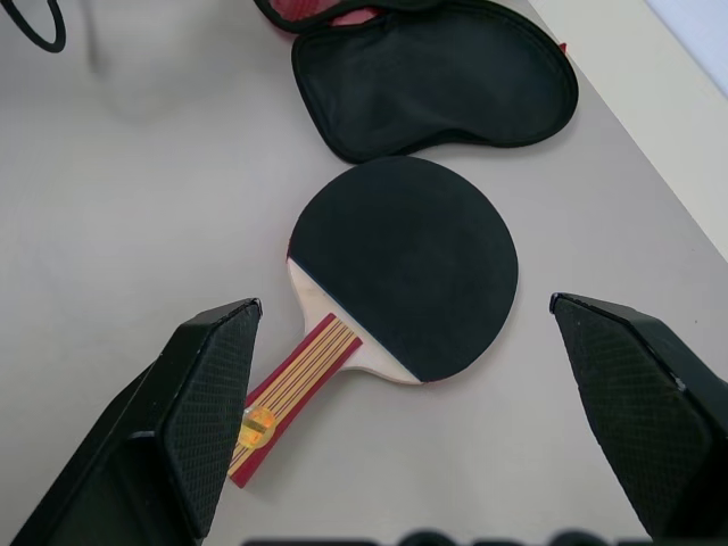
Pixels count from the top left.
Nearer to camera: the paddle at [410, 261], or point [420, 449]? point [420, 449]
